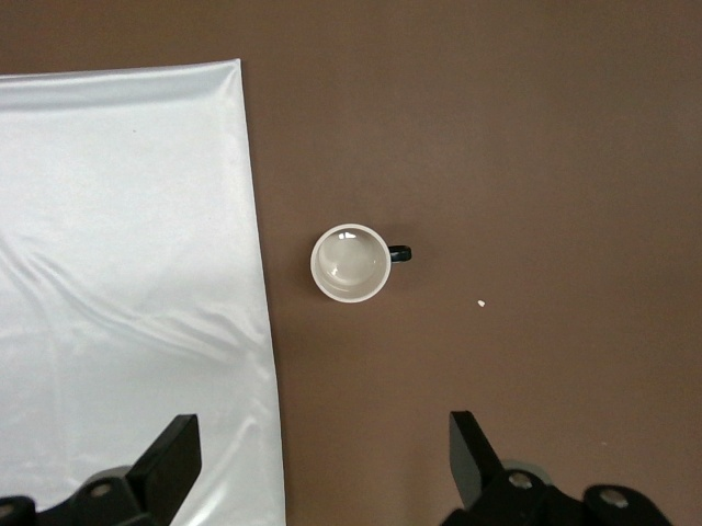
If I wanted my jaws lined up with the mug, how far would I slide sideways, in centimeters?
About 1.3 cm right, I think.

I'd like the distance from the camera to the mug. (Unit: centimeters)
The camera is 58.6 cm from the mug.

